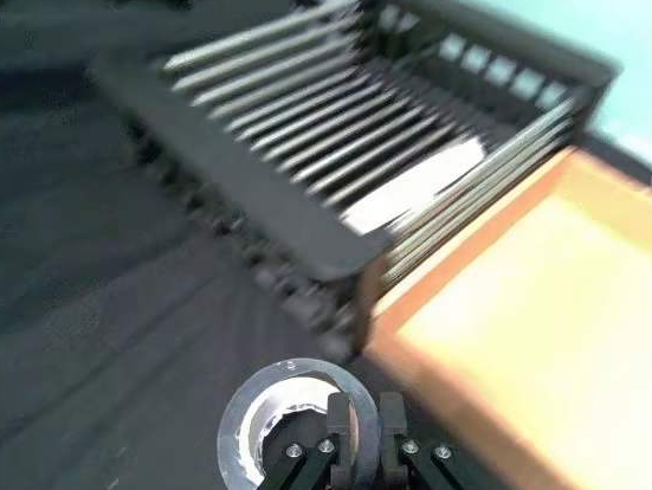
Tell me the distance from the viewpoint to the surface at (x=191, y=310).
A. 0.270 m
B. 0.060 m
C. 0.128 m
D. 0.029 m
A.
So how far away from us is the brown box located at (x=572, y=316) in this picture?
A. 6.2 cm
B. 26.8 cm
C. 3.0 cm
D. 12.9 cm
B.
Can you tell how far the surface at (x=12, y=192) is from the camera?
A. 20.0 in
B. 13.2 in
B.
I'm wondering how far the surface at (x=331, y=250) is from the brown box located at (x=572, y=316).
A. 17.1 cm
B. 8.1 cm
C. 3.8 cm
A.
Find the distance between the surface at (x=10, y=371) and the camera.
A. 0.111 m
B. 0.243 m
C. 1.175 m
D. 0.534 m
B.
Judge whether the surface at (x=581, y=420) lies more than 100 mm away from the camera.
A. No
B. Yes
B.
